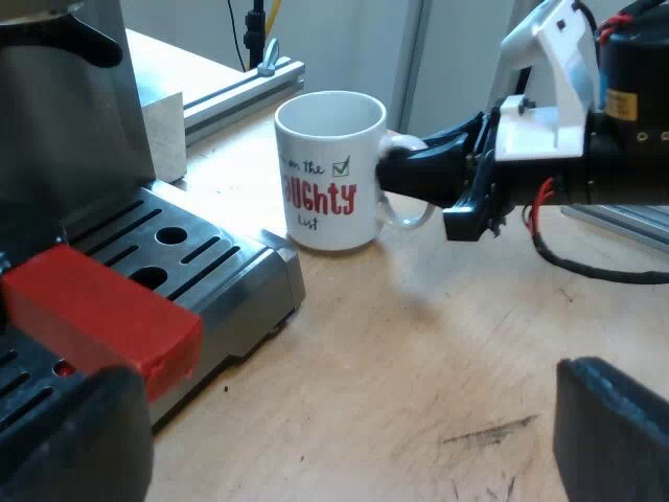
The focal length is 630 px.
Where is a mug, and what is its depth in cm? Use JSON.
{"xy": [330, 173], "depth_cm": 43.4}
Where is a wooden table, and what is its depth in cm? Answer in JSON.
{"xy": [418, 356], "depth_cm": 42.0}
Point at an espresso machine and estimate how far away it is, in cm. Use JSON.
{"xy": [63, 115], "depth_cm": 36.1}
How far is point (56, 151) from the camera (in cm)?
36.7
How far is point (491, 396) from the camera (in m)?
0.399
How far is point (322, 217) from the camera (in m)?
0.462
